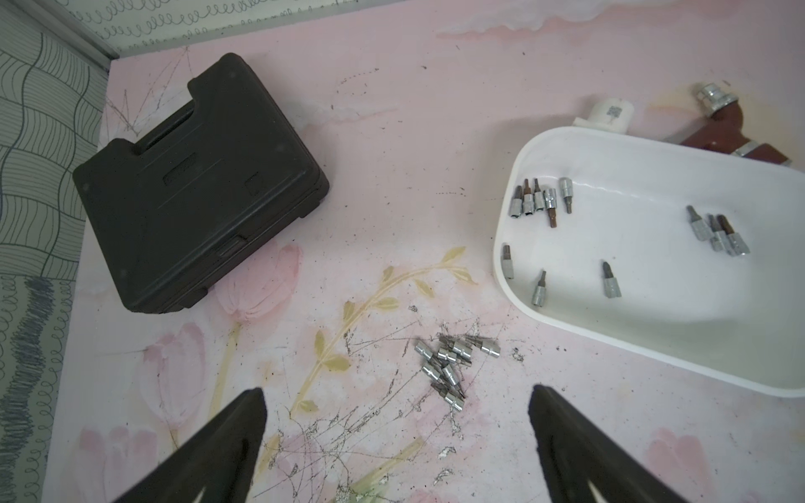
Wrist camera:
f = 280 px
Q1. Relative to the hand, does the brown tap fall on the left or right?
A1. right

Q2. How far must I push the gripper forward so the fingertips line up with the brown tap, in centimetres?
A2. 22.4 centimetres

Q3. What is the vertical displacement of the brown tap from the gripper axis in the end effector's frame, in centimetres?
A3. up: 5.2 centimetres

